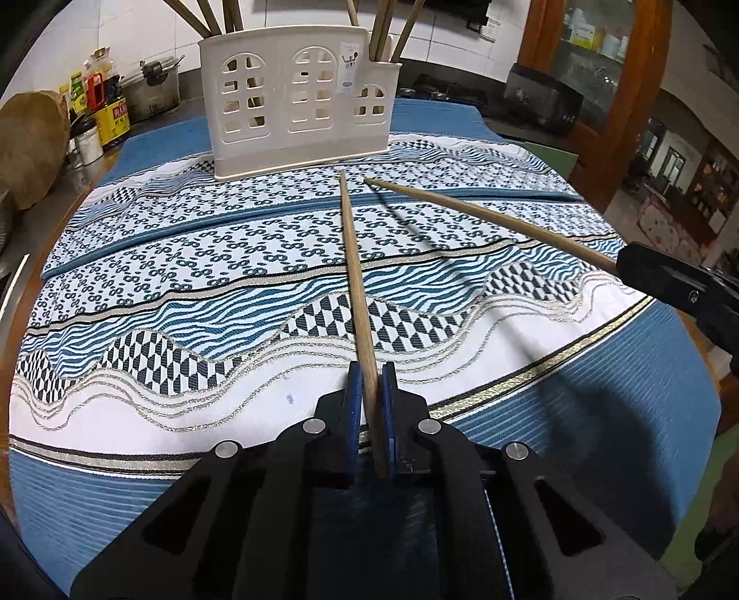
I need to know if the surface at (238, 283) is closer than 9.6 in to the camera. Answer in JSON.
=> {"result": true}
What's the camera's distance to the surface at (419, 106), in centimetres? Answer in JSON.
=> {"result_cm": 42.9}
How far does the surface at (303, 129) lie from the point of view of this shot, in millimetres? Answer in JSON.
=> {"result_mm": 227}
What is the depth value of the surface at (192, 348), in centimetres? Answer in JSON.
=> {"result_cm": 12.6}
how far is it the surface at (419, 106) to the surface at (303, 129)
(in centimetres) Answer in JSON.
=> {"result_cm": 31.6}
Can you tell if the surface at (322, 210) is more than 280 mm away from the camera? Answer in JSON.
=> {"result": false}
